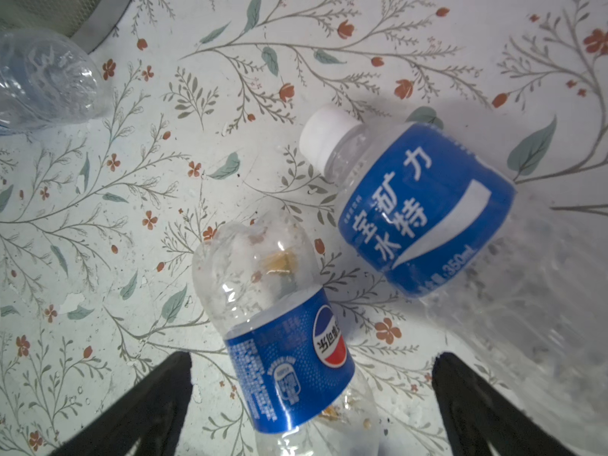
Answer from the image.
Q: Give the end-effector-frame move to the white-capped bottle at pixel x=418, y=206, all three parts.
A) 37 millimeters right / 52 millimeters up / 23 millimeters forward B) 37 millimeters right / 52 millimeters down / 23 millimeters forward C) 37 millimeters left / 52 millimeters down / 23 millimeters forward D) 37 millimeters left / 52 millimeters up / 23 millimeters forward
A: A
